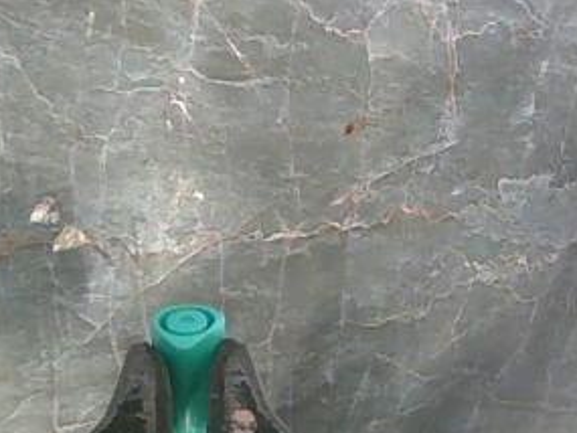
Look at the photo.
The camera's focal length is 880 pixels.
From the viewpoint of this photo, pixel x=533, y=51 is twenty-one centimetres away.
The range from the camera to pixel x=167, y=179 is sixteen centimetres.
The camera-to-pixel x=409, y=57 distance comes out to nineteen centimetres.
